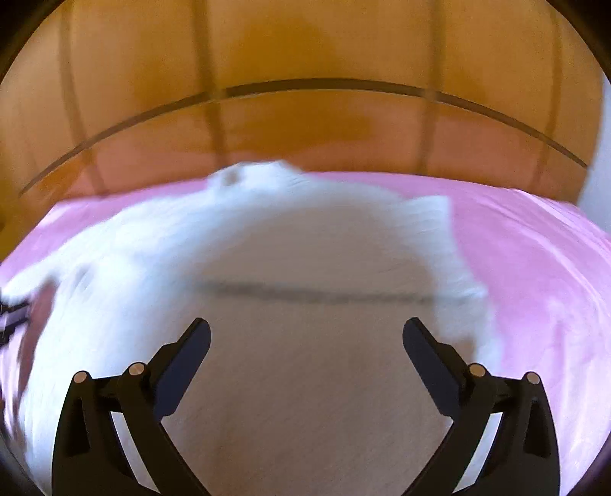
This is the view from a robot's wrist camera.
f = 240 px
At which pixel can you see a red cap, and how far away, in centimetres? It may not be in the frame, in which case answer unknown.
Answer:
unknown
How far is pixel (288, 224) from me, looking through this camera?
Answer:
Roughly 22.4 centimetres.
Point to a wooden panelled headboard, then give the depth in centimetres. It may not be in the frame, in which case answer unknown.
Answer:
(306, 126), 35.5 centimetres
